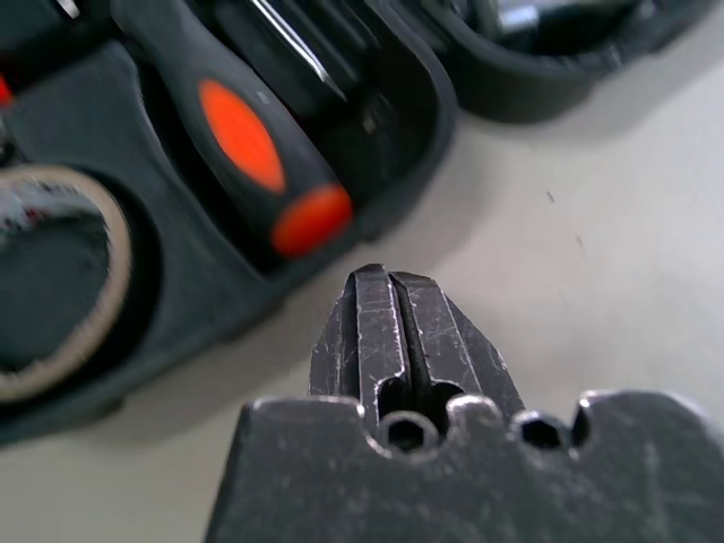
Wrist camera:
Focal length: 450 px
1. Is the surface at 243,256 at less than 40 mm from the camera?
Nope.
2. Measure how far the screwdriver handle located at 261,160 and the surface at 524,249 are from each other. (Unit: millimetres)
Around 72 mm.
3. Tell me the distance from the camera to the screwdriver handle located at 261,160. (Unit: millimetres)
Around 105 mm.
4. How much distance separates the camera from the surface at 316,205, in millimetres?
Around 105 mm.
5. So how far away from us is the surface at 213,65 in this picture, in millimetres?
Around 112 mm.
